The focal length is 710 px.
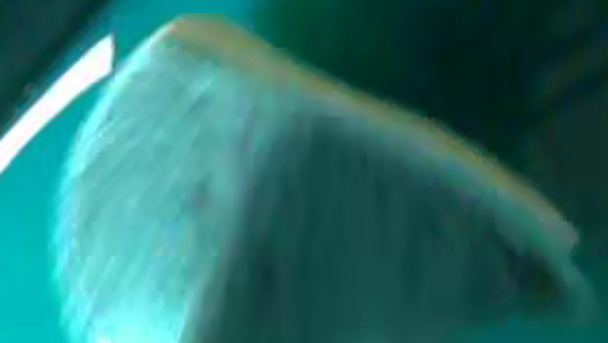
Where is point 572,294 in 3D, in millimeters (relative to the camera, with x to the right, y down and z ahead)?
(51, 24, 139)

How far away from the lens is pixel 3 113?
135 mm

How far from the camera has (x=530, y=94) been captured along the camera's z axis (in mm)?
130

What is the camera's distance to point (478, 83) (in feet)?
0.428

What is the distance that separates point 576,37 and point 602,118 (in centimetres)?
1.5

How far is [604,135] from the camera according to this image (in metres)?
0.131

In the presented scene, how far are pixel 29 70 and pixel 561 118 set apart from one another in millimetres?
96

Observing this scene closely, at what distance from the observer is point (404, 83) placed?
0.132 m

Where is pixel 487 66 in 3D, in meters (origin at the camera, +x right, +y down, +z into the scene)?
(0.031, -0.018, 0.129)

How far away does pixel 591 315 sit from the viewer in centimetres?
14.1

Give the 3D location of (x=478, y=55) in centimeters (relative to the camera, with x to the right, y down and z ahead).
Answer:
(3.0, -2.0, 12.9)

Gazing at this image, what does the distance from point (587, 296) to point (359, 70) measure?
0.062m

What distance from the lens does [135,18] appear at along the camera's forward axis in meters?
0.131

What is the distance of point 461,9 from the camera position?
0.418ft

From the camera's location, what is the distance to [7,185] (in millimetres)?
144
